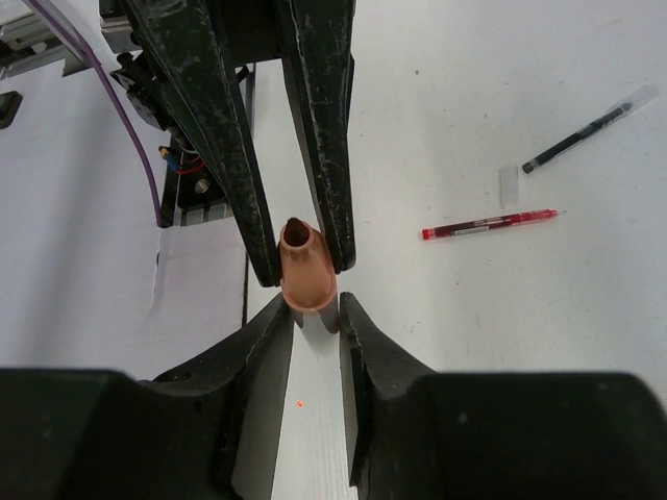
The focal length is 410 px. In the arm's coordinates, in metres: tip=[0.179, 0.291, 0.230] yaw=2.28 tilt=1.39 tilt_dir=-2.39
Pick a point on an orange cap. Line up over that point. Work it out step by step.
Orange cap: at (309, 275)
Where the gripper would land: (316, 301)
Gap right in the picture ≈ 0.014 m
Gap up in the picture ≈ -0.013 m (measured in the arm's xy plane; from this camera angle, the point appears above the landing spot)
Picture right, in the arm's axes = (cos(yaw), sin(yaw)) = (cos(2.28), sin(2.28)) = (-0.651, 0.759)
Picture up, in the arm's axes = (-sin(yaw), cos(yaw)) = (-0.759, -0.651)
Move = gap right · picture right + gap up · picture up = 0.014 · (-0.651, 0.759) + (-0.013) · (-0.759, -0.651) = (0.001, 0.019) m
New position = tip + move = (0.179, 0.291) + (0.001, 0.019) = (0.180, 0.310) m
Distance to move = √(0.001² + 0.019²) = 0.019 m
Lined up already (within 0.02 m)? 0.019 < 0.02, so yes
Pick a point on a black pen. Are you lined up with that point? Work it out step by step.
Black pen: at (647, 93)
Where the gripper would land: (316, 301)
Gap right in the picture ≈ 0.261 m
Gap up in the picture ≈ 0.261 m
Picture right, in the arm's axes = (cos(yaw), sin(yaw)) = (cos(2.28), sin(2.28)) = (-0.651, 0.759)
Picture up, in the arm's axes = (-sin(yaw), cos(yaw)) = (-0.759, -0.651)
Move = gap right · picture right + gap up · picture up = 0.261 · (-0.651, 0.759) + 0.261 · (-0.759, -0.651) = (-0.368, 0.028) m
New position = tip + move = (0.179, 0.291) + (-0.368, 0.028) = (-0.189, 0.319) m
Distance to move = √((-0.368)² + 0.028²) = 0.369 m
Lined up (within 0.02 m)? 0.369 ≥ 0.02, so no
